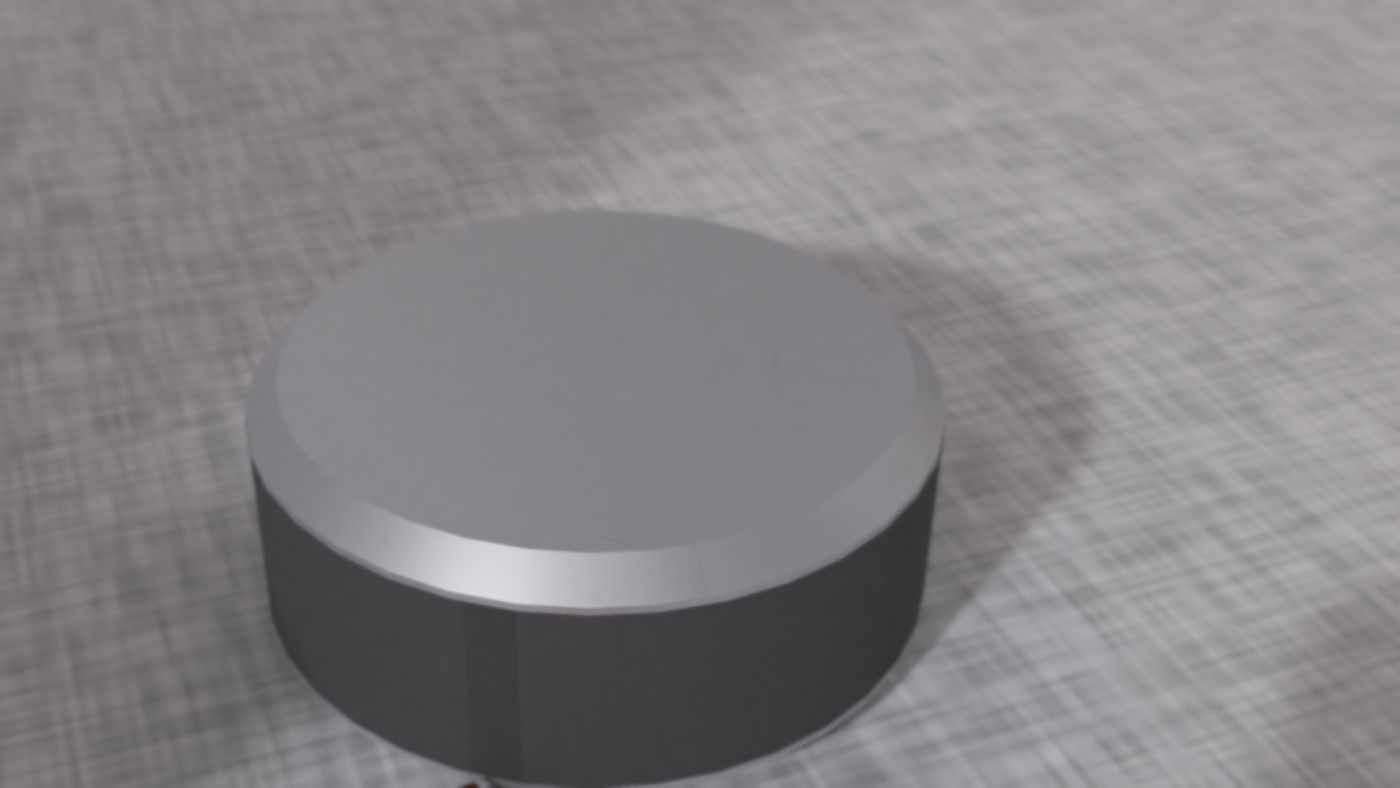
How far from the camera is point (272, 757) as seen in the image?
0.21 metres

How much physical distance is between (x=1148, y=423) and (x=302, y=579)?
13.5cm

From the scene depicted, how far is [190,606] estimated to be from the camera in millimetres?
230

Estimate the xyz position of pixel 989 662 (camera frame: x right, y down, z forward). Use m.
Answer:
(0.037, 0.034, 0.225)

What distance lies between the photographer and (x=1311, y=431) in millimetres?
271

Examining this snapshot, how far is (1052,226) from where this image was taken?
32.5 centimetres

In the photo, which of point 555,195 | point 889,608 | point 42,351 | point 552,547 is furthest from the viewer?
point 555,195

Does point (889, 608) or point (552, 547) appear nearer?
point (552, 547)

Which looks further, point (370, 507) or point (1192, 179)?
point (1192, 179)

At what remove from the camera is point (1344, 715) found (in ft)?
0.72

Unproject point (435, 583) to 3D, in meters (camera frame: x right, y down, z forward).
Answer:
(-0.028, 0.020, 0.186)

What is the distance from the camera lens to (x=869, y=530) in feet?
0.64

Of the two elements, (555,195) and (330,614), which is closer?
(330,614)

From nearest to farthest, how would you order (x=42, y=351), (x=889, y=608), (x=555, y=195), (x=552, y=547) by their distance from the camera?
1. (x=552, y=547)
2. (x=889, y=608)
3. (x=42, y=351)
4. (x=555, y=195)

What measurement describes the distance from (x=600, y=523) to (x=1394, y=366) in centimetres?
15.8

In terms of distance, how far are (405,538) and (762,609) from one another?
0.04 m

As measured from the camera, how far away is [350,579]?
19.3cm

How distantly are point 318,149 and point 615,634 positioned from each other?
0.18m

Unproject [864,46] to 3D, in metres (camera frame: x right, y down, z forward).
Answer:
(0.036, -0.077, 0.394)

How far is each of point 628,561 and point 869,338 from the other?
5.3 cm

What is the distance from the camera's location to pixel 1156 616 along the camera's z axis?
9.20 inches

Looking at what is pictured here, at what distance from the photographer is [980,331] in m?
0.29

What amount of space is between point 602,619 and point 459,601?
0.59 inches
